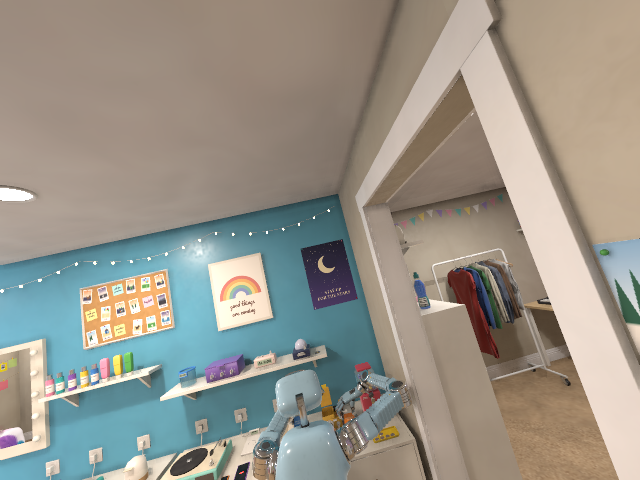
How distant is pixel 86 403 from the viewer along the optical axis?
167.4cm

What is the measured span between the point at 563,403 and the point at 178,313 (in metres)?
3.613

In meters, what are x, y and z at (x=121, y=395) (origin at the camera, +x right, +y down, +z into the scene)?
(-1.431, 1.121, 1.692)

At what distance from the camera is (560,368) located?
2815 mm

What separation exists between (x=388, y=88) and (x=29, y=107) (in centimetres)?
108.6

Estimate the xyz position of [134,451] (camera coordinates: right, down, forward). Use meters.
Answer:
(-1.292, 1.473, 1.635)

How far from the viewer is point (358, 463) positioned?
121.9 centimetres

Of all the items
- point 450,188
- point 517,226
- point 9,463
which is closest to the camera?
point 9,463

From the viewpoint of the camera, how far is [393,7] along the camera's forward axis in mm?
647

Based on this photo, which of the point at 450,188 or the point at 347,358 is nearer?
the point at 347,358

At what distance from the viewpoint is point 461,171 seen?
2228 mm

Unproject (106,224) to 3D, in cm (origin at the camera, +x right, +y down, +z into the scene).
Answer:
(-141.0, -10.2, 155.1)

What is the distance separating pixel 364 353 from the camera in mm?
1807

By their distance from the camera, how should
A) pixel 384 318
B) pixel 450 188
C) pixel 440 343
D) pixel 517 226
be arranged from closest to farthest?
1. pixel 440 343
2. pixel 384 318
3. pixel 450 188
4. pixel 517 226

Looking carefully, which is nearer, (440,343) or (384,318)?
(440,343)

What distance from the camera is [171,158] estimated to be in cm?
105.1

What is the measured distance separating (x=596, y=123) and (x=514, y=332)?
12.399ft

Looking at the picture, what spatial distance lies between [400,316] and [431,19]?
1165 mm

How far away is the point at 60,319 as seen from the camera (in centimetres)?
176.3

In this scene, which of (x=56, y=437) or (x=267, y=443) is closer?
(x=267, y=443)

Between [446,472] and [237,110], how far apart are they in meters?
1.857

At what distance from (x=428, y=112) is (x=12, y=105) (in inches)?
45.16

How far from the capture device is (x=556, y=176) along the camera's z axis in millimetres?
353
